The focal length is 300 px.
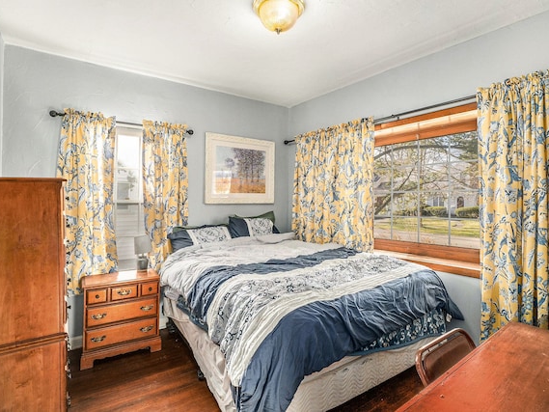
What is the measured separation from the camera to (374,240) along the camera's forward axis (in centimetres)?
328

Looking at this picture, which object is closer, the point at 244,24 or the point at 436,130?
the point at 244,24

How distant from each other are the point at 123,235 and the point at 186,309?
115 centimetres

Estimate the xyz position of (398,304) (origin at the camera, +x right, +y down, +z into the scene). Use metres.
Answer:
(0.80, 0.63, 1.91)

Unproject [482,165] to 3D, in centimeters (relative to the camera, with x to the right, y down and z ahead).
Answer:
(155, -30, 219)

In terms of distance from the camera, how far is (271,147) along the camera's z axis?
4.01m

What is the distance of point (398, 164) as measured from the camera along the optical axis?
10.3 ft

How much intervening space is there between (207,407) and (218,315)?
623 millimetres

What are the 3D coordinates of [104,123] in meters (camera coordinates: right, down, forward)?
(-1.58, -0.77, 2.83)

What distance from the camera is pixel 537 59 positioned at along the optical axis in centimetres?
202

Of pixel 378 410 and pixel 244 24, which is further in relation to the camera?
pixel 244 24

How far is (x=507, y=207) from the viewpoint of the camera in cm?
202

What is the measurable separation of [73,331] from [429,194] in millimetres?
3565

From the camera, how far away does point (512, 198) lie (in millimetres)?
2022

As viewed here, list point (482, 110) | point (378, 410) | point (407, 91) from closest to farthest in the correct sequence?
point (378, 410)
point (482, 110)
point (407, 91)

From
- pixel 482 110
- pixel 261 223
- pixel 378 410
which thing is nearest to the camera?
pixel 378 410

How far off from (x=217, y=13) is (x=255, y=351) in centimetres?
217

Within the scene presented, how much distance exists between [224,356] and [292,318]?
0.54m

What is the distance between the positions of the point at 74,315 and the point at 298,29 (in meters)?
3.13

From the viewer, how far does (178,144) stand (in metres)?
3.22

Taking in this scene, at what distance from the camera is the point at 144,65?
293 cm

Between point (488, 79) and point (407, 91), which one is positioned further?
point (407, 91)

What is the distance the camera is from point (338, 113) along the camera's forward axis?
3.46 m
